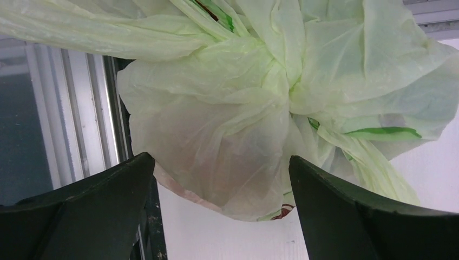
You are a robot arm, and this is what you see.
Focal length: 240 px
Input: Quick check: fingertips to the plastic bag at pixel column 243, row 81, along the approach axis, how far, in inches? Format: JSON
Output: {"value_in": 2}
